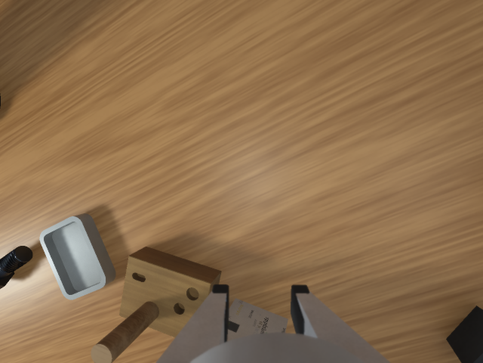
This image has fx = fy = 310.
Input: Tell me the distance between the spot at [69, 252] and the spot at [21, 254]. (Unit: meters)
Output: 0.052
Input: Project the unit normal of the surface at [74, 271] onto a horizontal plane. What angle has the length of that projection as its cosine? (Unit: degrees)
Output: 90
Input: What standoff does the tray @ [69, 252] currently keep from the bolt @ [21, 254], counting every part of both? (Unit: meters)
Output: 0.026
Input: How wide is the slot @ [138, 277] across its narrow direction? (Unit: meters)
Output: 0.007
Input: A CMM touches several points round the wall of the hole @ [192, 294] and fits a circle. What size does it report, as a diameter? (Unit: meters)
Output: 0.012
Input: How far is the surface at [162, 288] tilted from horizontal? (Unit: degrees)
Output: 0
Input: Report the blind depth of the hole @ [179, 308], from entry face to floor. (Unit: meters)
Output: 0.010
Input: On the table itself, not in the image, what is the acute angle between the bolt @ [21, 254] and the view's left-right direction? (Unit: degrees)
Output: 31
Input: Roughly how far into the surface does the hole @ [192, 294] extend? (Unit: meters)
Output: 0.006
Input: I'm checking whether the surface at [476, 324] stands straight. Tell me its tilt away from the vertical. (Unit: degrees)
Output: 0
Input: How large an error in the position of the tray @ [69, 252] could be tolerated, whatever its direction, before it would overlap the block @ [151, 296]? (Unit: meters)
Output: 0.028
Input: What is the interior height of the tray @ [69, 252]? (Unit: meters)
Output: 0.011
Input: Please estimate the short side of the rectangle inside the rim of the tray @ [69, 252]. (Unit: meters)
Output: 0.049
